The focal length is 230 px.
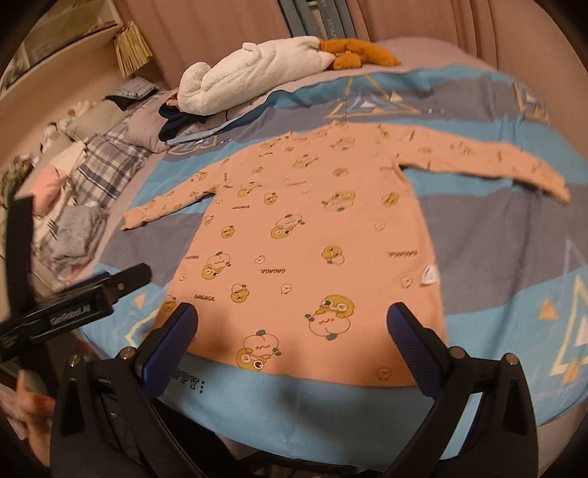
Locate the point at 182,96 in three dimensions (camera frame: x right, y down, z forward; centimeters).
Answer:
(-38.3, -47.9, 56.9)

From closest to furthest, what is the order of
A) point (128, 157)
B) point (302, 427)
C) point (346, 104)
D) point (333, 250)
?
1. point (302, 427)
2. point (333, 250)
3. point (346, 104)
4. point (128, 157)

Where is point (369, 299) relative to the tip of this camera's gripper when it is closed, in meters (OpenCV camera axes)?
(0.069, 0.021, 0.074)

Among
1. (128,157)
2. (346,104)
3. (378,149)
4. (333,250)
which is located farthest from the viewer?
(128,157)

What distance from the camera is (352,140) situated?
38.3 cm

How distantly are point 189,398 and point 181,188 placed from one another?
0.458m

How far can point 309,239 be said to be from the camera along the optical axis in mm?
271

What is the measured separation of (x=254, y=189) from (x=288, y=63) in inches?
19.40

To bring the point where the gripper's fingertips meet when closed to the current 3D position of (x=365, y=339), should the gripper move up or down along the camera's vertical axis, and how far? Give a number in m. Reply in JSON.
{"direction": "down", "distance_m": 0.054}

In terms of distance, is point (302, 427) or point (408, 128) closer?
point (302, 427)

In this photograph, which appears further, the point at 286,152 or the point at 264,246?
the point at 286,152

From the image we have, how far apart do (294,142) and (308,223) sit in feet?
0.797

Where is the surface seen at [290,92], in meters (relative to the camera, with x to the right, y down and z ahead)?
(-0.018, -0.412, 0.532)

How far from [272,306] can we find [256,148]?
37.7cm

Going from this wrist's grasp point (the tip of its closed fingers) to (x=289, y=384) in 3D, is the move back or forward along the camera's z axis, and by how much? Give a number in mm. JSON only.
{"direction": "forward", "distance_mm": 47}

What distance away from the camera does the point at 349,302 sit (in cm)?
20.8

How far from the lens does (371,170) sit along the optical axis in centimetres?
31.5

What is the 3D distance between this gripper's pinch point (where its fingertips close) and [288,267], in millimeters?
127

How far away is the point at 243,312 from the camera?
23.5 centimetres

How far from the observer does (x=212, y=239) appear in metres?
0.328

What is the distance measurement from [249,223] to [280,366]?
0.669 feet

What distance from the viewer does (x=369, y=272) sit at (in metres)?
0.220

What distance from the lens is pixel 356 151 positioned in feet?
1.178

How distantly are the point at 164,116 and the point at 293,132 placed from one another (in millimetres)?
576

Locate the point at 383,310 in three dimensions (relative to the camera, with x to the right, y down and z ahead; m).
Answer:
(0.082, 0.066, 0.192)

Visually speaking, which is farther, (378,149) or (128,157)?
(128,157)

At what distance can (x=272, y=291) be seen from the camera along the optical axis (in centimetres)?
24.2
